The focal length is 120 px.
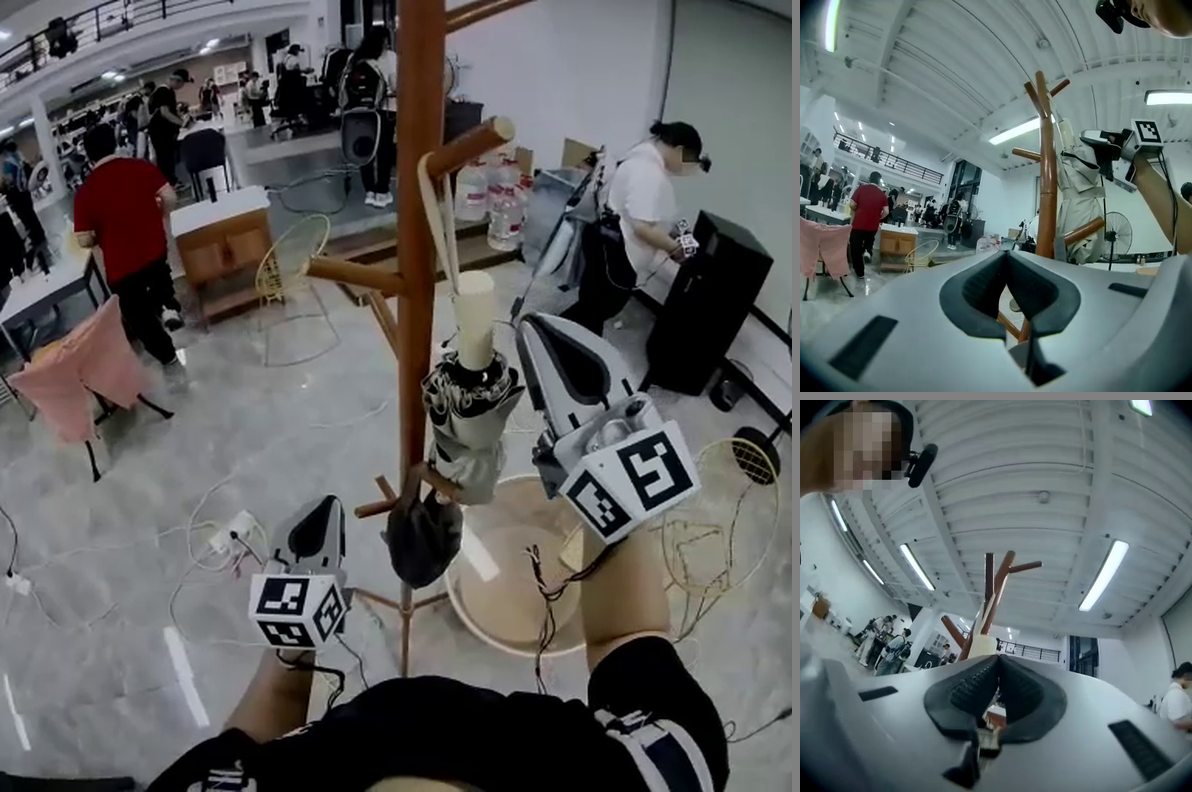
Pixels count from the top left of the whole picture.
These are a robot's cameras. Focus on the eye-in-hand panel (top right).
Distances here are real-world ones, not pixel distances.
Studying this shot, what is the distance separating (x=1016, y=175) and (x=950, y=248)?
125.85 inches

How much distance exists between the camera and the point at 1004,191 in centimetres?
418.1

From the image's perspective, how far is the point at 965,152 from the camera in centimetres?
310.5

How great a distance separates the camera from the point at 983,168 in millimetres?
3611

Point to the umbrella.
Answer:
(1079,198)

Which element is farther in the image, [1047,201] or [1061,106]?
[1061,106]

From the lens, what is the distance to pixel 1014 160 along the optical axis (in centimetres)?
362.8

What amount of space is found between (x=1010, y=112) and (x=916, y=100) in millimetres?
1860

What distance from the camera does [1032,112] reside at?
1.778 m

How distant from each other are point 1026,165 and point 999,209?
1.815m

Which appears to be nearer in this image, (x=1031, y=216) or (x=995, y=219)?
(x=1031, y=216)

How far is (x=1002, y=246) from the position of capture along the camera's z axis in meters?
3.022

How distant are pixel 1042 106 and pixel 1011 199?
3.738 metres

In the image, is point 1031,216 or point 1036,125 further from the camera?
point 1031,216

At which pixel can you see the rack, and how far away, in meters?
(1045, 168), 0.220 meters

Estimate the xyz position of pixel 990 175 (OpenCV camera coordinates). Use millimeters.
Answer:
(-250, -897, 4894)

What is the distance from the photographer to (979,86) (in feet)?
4.680

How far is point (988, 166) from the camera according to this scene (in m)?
3.745

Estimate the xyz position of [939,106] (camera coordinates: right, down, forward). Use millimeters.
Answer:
(-1137, -1730, 1833)
